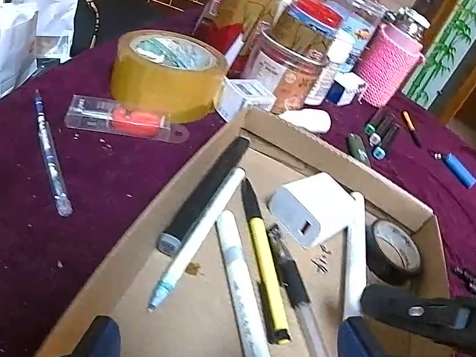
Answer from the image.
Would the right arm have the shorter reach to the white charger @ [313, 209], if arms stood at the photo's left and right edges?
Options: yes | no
yes
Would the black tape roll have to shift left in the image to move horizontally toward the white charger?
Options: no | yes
yes
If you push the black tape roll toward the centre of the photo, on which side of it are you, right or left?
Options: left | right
right
